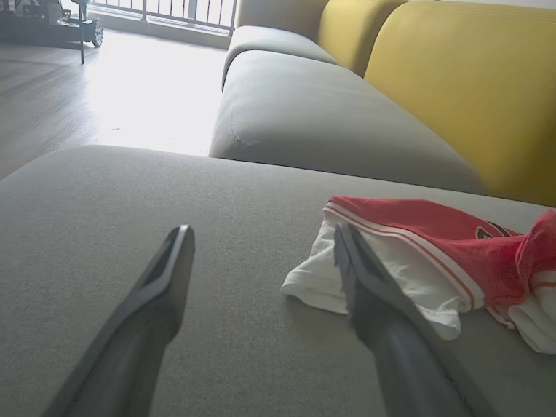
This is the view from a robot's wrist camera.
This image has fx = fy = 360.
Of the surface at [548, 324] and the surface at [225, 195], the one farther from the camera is the surface at [225, 195].
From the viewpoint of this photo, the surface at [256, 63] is 121 cm away.
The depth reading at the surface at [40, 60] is 202 cm.
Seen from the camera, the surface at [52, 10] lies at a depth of 241 cm.
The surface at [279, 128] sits 70 cm from the camera.
